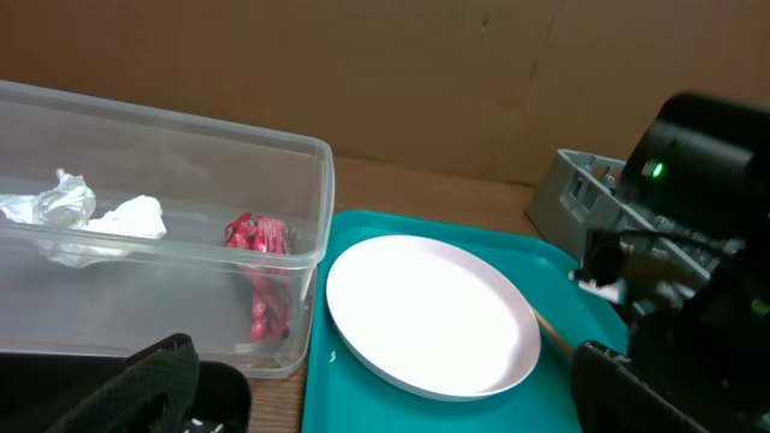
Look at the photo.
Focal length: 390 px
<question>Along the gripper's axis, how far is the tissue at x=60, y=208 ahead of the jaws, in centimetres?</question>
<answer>16.0 centimetres</answer>
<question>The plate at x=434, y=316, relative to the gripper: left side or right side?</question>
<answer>right</answer>
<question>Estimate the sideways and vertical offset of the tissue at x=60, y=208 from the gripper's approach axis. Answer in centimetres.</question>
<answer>left 21.4 centimetres, down 3.4 centimetres</answer>
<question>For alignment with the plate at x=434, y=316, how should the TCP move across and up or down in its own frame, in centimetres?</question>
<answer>right 4.3 centimetres, down 15.7 centimetres</answer>
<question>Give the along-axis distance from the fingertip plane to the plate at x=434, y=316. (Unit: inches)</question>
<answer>7.8 inches</answer>
